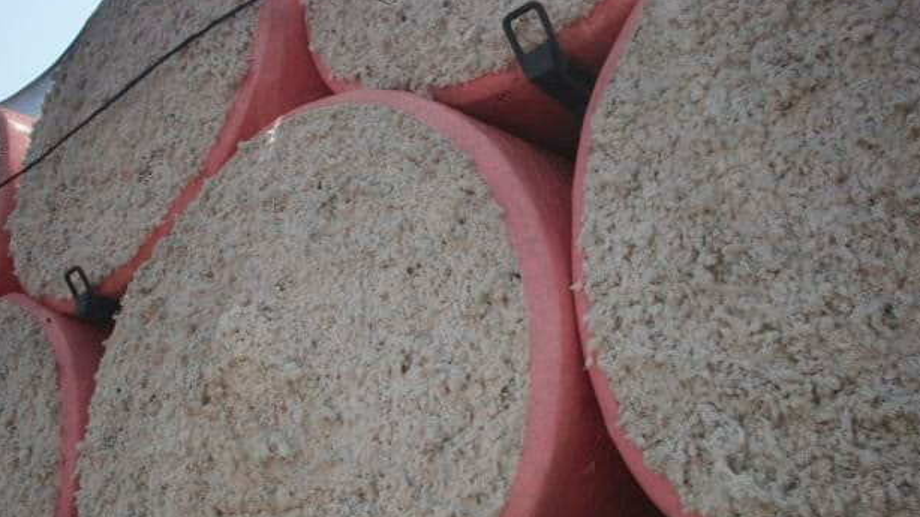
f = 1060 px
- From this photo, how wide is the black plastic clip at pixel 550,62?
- Maybe 0.16 metres.
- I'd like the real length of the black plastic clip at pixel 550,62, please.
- I make the black plastic clip at pixel 550,62 about 0.44 metres.
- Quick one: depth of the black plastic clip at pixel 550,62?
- Roughly 3.68 metres from the viewpoint.
